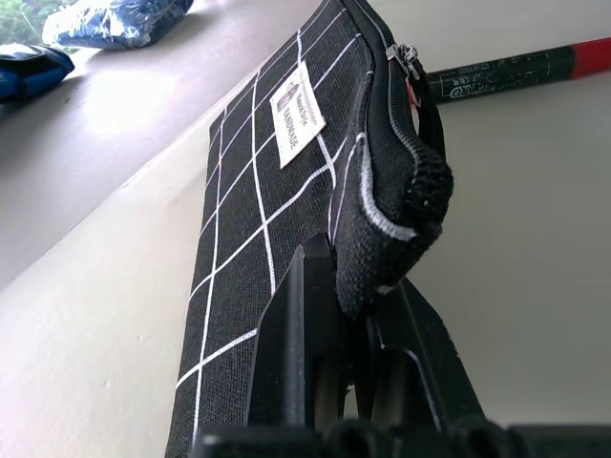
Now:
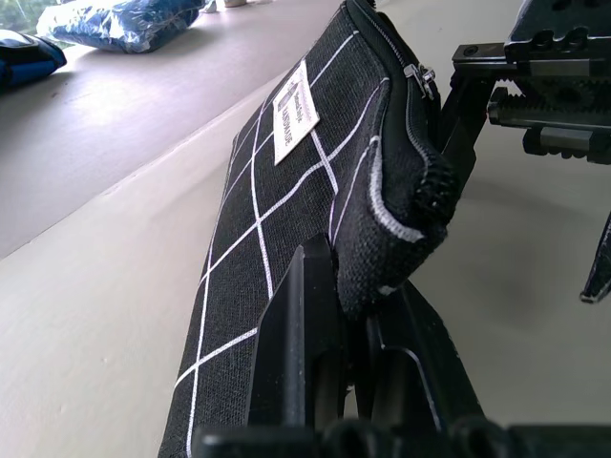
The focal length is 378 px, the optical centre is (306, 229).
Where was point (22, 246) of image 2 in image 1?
[54, 245]
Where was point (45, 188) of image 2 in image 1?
[68, 189]
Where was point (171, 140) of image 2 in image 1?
[180, 127]
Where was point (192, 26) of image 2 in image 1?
[189, 11]
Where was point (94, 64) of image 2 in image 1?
[101, 64]
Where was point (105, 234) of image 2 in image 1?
[127, 224]
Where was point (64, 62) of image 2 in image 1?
[72, 67]
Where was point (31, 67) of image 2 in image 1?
[42, 76]
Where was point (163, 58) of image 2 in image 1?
[165, 48]
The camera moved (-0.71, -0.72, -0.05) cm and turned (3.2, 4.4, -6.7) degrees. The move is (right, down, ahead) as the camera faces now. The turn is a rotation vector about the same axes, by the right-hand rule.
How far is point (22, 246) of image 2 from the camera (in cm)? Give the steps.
In image 1: (54, 245)
Lens distortion: too large to triangulate
Depth: about 21.8 cm
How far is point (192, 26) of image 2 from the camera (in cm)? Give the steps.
In image 1: (189, 11)
Lens distortion: small
Without the rotation = (189, 11) rotated by (-3.2, -4.4, 6.7) degrees = (186, 20)
Disparity in x = 186 - 192 = -6 px, too small to triangulate
Depth: about 52.4 cm
